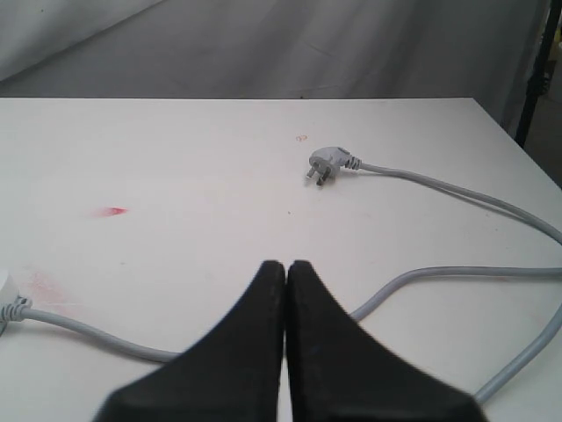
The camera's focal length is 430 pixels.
depth of the spot at pixel (304, 361)
A. 0.036 m B. 0.071 m C. 0.018 m
B.

Please identify which of the spot at pixel (142, 316) and the spot at pixel (352, 326) is nearest the camera.
A. the spot at pixel (352, 326) B. the spot at pixel (142, 316)
A.

Out of the spot at pixel (339, 122) and the spot at pixel (401, 303), which one is the farther away?
A. the spot at pixel (339, 122) B. the spot at pixel (401, 303)
A.

How far is the spot at pixel (239, 263) from me, looking through this camera?
A. 0.217 m B. 0.375 m
B.

Depth estimate for the spot at pixel (362, 296), please.
A. 0.570 m B. 0.127 m C. 0.345 m D. 0.209 m
C.

